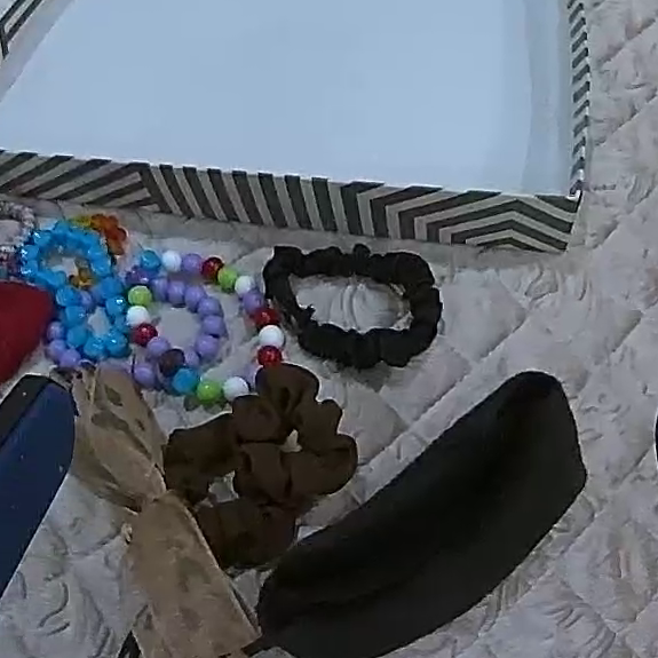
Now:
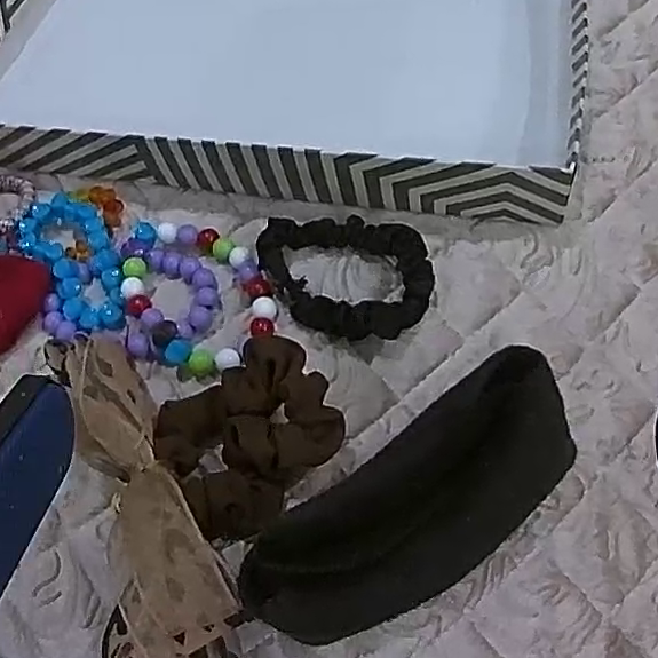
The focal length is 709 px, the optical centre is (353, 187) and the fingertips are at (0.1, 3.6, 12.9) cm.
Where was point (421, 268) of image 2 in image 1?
[428, 296]
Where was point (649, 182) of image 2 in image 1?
[650, 208]
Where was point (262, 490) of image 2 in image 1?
[273, 517]
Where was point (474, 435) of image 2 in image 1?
[487, 460]
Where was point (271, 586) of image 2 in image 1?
[288, 614]
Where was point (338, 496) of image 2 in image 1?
[352, 523]
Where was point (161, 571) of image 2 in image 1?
[176, 600]
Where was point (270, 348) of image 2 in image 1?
[283, 376]
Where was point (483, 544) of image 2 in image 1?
[497, 568]
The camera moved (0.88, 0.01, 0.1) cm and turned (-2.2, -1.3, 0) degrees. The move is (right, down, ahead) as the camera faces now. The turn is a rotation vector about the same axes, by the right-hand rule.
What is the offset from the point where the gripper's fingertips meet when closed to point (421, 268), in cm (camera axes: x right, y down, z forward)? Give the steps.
Match in image 1: (428, 296)
Lens distortion: small
Corrected for the turn = (428, 296) rotated by (2.2, 1.3, 0) degrees = (444, 269)
Shift in x = 444 - 421 = 23 px
Pixels from centre = 444 - 353 = 91 px
Depth = (focal length × move right - pixels from centre × move ahead) / shift = (709 × 0.88 - 91 × 0.1) / 23 = (623.92 - 9.1) / 23 = 614.82 / 23 = 26.7 cm
Right of the camera = (x - centre x) × depth / focal length = (421 - 353) × 26.7 / 709 = 2.6 cm
Down from the camera = (y - centre y) × depth / focal length = (268 - 187) × 26.7 / 709 = 3.1 cm
From the fingertips = (right, down, depth) - fingertips = (2.6, 3.1, 26.7) - (0.1, 3.6, 12.9) = (2.5, -0.5, 13.8) cm
Is that point where the fingertips would close? no
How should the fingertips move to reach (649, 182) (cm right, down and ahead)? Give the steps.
Match in image 1: (650, 208)
Lens distortion: large, but it has little effect on this depth
Corrected for the turn = (650, 208) rotated by (2.2, 1.3, 0) degrees = (669, 181)
Shift in x = 669 - 649 = 20 px
Pixels from centre = 669 - 353 = 316 px
Depth = (focal length × move right - pixels from centre × move ahead) / shift = (709 × 0.88 - 316 × 0.1) / 20 = (623.92 - 31.6) / 20 = 592.32 / 20 = 29.6 cm
Right of the camera ≈ 13.1 cm
Down from the camera ≈ -0.2 cm
From the fingertips = (right, down, depth) - fingertips = (13.1, -0.2, 29.6) - (0.1, 3.6, 12.9) = (13.0, -3.8, 16.7) cm
Is that point where the fingertips would close? no
